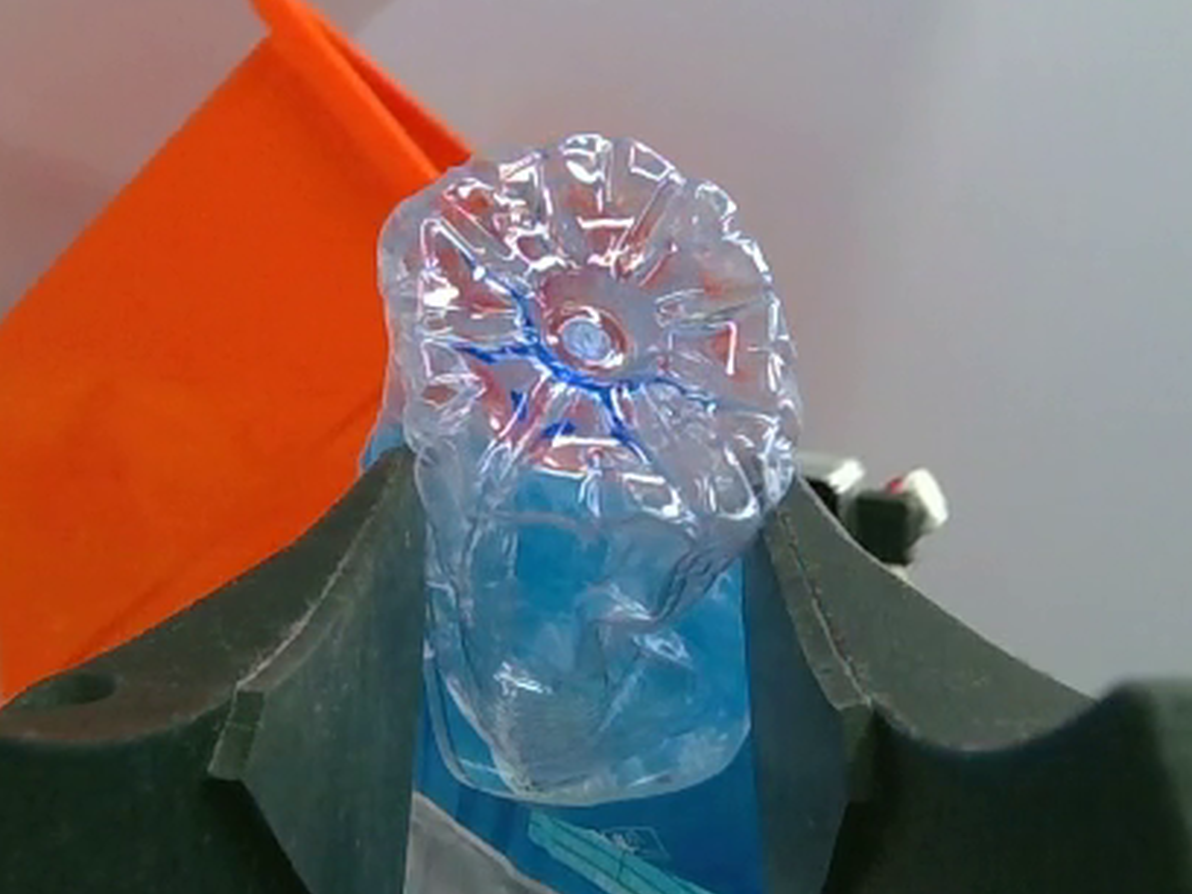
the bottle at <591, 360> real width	44 mm
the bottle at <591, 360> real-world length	88 mm
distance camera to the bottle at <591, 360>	144 mm
